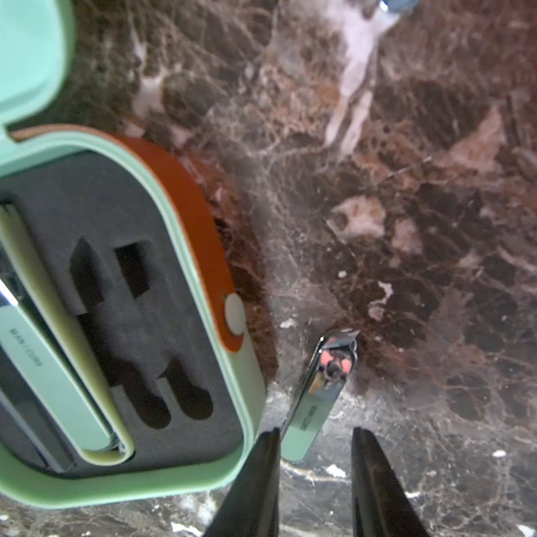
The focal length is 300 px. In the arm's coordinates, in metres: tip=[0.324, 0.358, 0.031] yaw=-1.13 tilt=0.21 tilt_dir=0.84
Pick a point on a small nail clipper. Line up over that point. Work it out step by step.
Small nail clipper: pixel (319, 395)
Spot straight below the gripper: (317, 425)
Gap right in the picture ≈ 0.001 m
Gap up in the picture ≈ 0.012 m
Picture right, in the arm's axes = (cos(yaw), sin(yaw)) = (cos(-1.13), sin(-1.13)) = (0.427, -0.904)
Picture up, in the arm's axes = (-sin(yaw), cos(yaw)) = (0.904, 0.427)
Move = gap right × picture right + gap up × picture up = 0.001 × (0.427, -0.904) + 0.012 × (0.904, 0.427) = (0.011, 0.004) m
Goal = tip + move = (0.324, 0.358) + (0.011, 0.004) = (0.335, 0.362) m
Distance to move = √(0.011² + 0.004²) = 0.012 m
Lined up before moving (within 0.02 m)? 0.012 < 0.02, so yes
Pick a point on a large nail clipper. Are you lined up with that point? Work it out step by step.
Large nail clipper: pixel (41, 368)
Spot straight below the gripper: (317, 425)
Gap right in the picture ≈ -0.086 m
Gap up in the picture ≈ 0.023 m
Picture right, in the arm's axes = (cos(yaw), sin(yaw)) = (cos(-1.13), sin(-1.13)) = (0.427, -0.904)
Picture up, in the arm's axes = (-sin(yaw), cos(yaw)) = (0.904, 0.427)
Move = gap right × picture right + gap up × picture up = -0.086 × (0.427, -0.904) + 0.023 × (0.904, 0.427) = (-0.016, 0.088) m
Goal = tip + move = (0.324, 0.358) + (-0.016, 0.088) = (0.308, 0.446) m
Distance to move = √((-0.016)² + 0.088²) = 0.089 m
Lined up (within 0.02 m)? 0.089 ≥ 0.02, so no
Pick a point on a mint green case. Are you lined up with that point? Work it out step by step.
Mint green case: pixel (120, 487)
Spot straight below the gripper: (317, 425)
Gap right in the picture ≈ -0.072 m
Gap up in the picture ≈ -0.027 m
Picture right, in the arm's axes = (cos(yaw), sin(yaw)) = (cos(-1.13), sin(-1.13)) = (0.427, -0.904)
Picture up, in the arm's axes = (-sin(yaw), cos(yaw)) = (0.904, 0.427)
Move = gap right × picture right + gap up × picture up = -0.072 × (0.427, -0.904) + (-0.027) × (0.904, 0.427) = (-0.055, 0.054) m
Goal = tip + move = (0.324, 0.358) + (-0.055, 0.054) = (0.269, 0.412) m
Distance to move = √((-0.055)² + 0.054²) = 0.077 m
Lined up (within 0.02 m)? 0.077 ≥ 0.02, so no
